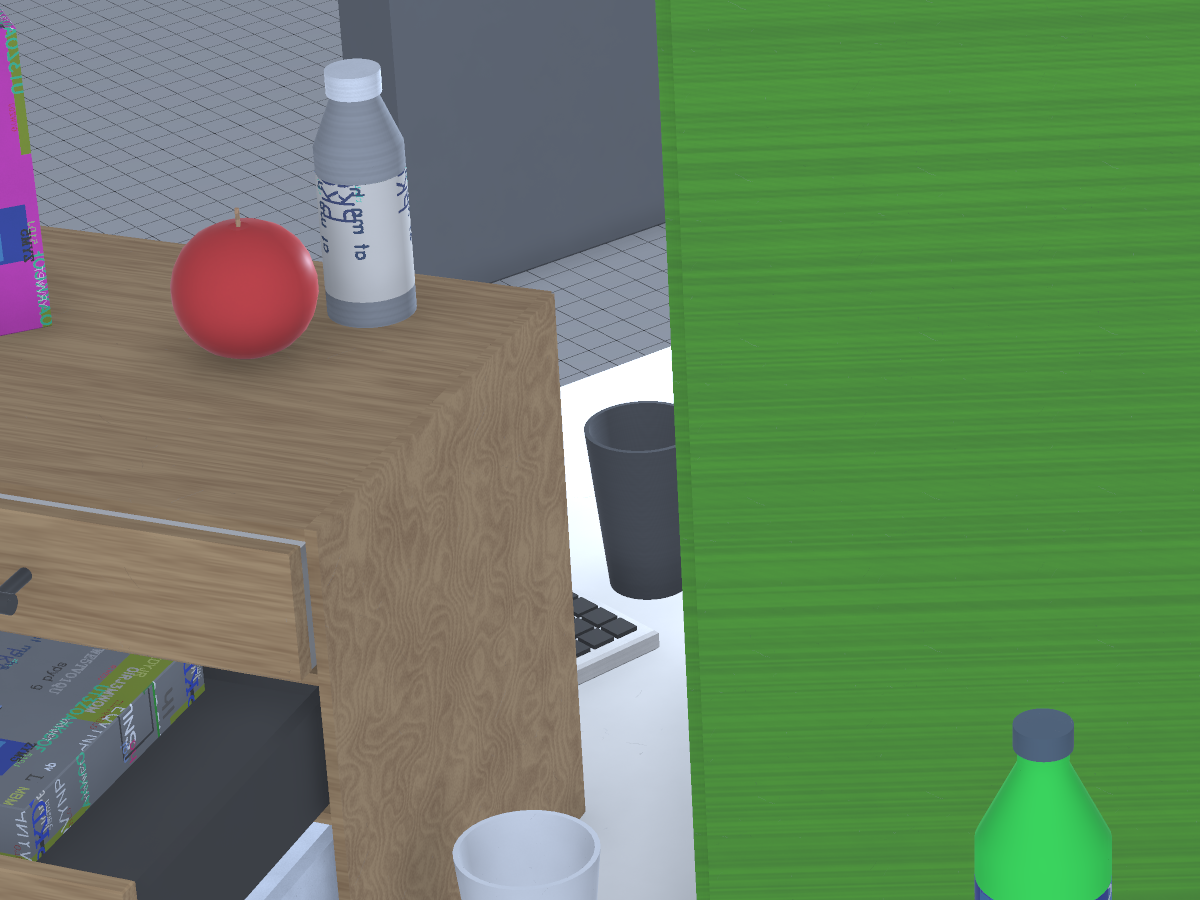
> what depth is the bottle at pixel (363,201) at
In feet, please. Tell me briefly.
About 6.8 feet from the camera.
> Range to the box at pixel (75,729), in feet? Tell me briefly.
Close to 6.6 feet.
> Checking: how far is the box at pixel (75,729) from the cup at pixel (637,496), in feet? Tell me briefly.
They're about 1.9 feet apart.
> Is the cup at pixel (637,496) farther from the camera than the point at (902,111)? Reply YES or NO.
YES
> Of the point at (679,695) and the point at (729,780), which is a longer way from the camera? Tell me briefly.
the point at (679,695)
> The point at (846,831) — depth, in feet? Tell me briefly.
Looks like 6.9 feet.
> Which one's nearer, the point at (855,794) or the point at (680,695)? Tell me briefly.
The point at (855,794).
